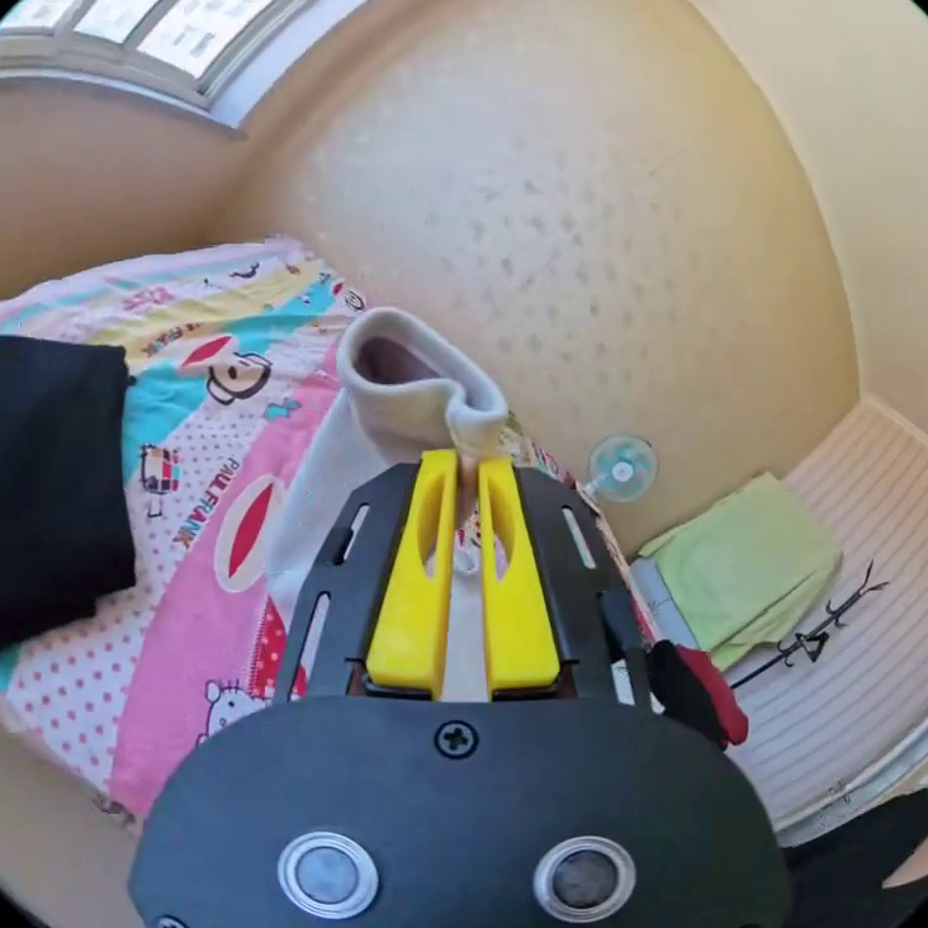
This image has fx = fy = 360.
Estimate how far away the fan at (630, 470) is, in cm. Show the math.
Real span ≈ 43.7 cm
Edges: (588, 462), (656, 476)
Span in the image = √((656 − 588)² + (476 − 462)²) = 69 px
Distance from the camera = focal length × real span ÷ span in the image = 360 × 43.7 ÷ 69 = 228.0 cm
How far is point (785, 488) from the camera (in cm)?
235.7
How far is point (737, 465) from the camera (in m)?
2.545
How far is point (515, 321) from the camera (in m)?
1.940
